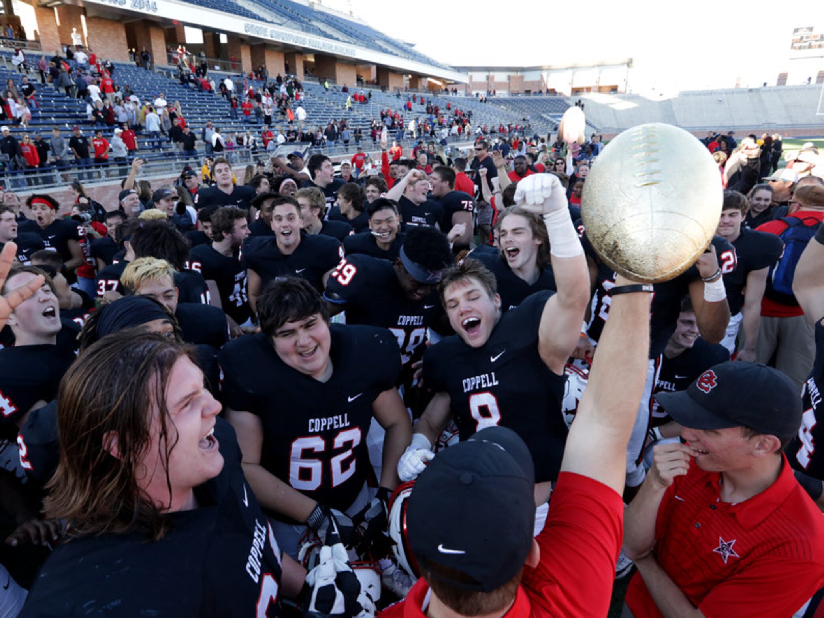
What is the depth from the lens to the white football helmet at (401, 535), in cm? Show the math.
Opposite edges: (409, 481), (414, 577)
True span across the line of sight: about 38.7 cm
Span in the image = sqrt((414 - 409)^2 + (577 - 481)^2) = 96 px
Focal length: about 500 px
Distance from the camera = focal length * true span / span in the image = 500 * 38.7 / 96 = 201.6 cm
